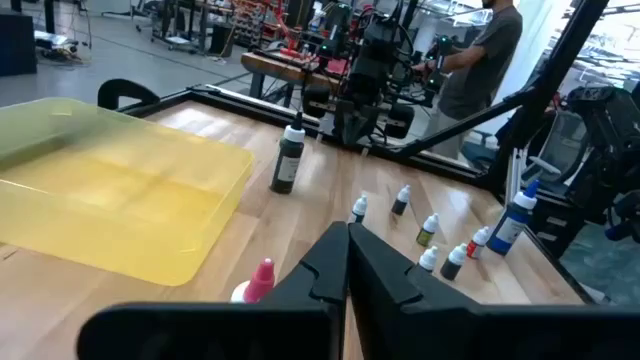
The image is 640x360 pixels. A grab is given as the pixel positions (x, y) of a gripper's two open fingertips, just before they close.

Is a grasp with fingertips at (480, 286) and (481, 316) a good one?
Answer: No

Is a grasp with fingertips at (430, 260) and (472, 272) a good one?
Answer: Yes

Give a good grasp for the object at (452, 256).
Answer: [[436, 258], [466, 277]]

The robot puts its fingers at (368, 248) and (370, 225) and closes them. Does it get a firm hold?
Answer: No

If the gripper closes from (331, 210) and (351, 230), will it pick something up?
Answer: No

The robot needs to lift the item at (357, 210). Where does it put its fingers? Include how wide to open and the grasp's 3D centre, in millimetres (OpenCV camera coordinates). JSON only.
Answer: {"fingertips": [[343, 211], [369, 222]], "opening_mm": 36, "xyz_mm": [45, 45, 427]}

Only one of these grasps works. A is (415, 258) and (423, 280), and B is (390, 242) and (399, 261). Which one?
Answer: A

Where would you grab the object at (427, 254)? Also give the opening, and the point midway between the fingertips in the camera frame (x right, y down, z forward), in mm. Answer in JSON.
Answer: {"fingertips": [[417, 259], [427, 280]], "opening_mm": 33, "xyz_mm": [113, 98, 366]}

